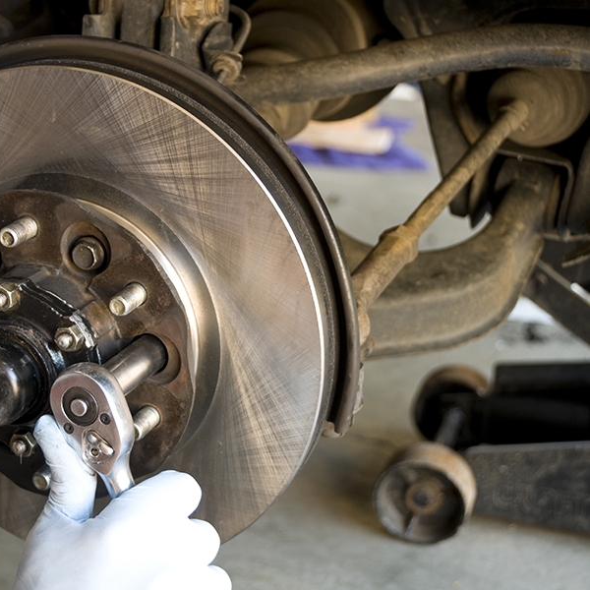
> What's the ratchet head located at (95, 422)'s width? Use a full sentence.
For the ratchet head located at (95, 422), the width is 1.6 inches.
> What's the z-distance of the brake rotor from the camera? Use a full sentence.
The camera depth at the brake rotor is 30.1 inches.
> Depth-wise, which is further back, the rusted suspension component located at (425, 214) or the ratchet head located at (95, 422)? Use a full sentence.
Comparing the rusted suspension component located at (425, 214) with the ratchet head located at (95, 422), the object at greater depth is the rusted suspension component.
